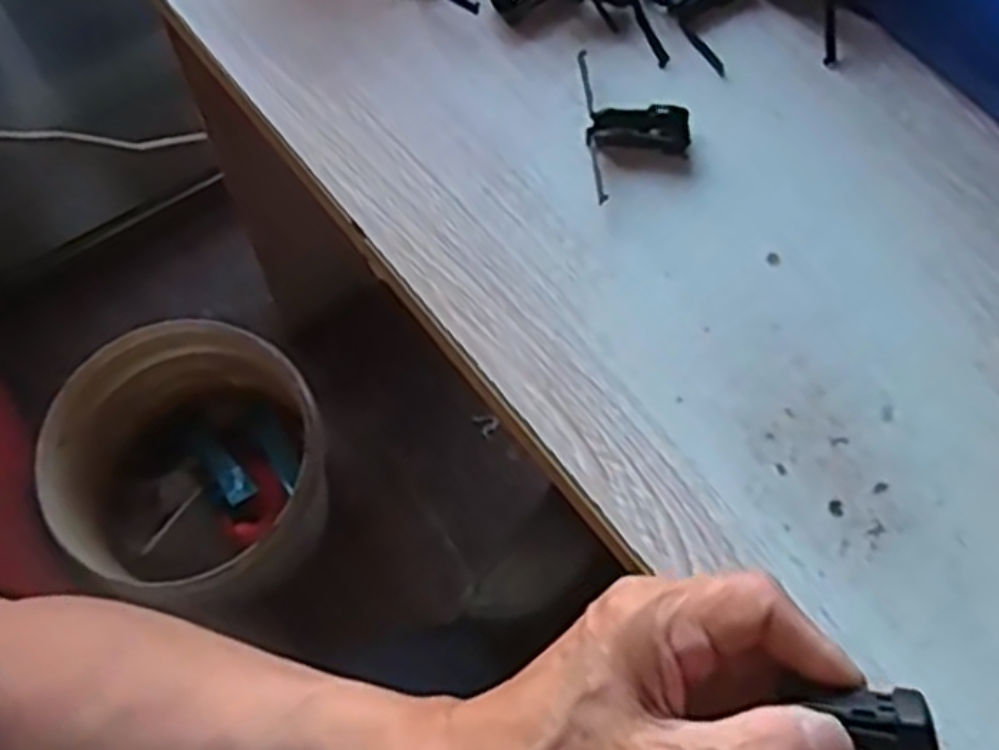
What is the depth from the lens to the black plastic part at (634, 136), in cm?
47.1
